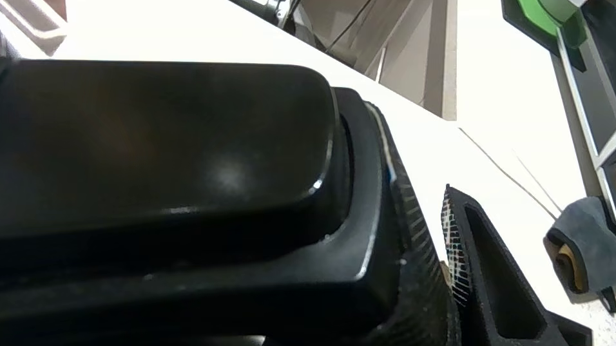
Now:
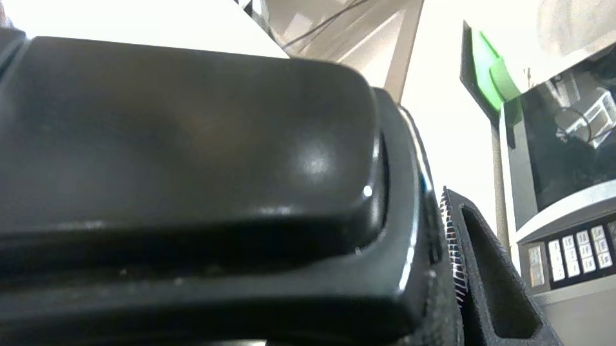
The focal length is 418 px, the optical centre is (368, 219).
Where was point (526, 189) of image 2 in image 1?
[603, 107]
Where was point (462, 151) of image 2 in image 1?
[522, 88]
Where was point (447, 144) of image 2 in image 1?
[502, 85]
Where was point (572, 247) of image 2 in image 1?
out of view
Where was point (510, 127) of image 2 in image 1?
[573, 49]
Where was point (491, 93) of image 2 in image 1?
[543, 19]
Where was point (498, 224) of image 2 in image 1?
[579, 153]
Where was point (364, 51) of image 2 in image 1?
[406, 24]
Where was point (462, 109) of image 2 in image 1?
[513, 46]
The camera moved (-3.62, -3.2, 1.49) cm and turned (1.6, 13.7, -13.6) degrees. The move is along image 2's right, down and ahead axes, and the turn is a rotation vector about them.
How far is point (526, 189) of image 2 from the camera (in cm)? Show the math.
In image 1: (603, 107)
Lens distortion: small
Corrected for the turn = (603, 107) rotated by (-1.6, -13.7, 13.6) degrees = (501, 171)
Shift in x = 501 - 526 = -25 px
Pixels from centre = 501 - 368 = 133 px
Depth = (focal length * move right - pixels from centre * move ahead) / shift = (418 * (-3.62) - 133 * 1.49) / (-25) = (-1513.16 - 198.17) / (-25) = -1711.33 / (-25) = 68.5 cm
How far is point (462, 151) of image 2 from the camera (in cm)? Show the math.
In image 1: (522, 88)
Lens distortion: small
Corrected for the turn = (522, 88) rotated by (-1.6, -13.7, 13.6) degrees = (439, 134)
Shift in x = 439 - 462 = -23 px
Pixels from centre = 439 - 368 = 71 px
Depth = (focal length * move right - pixels from centre * move ahead) / shift = (418 * (-3.62) - 71 * 1.49) / (-23) = (-1513.16 - 105.79) / (-23) = -1618.95 / (-23) = 70.4 cm
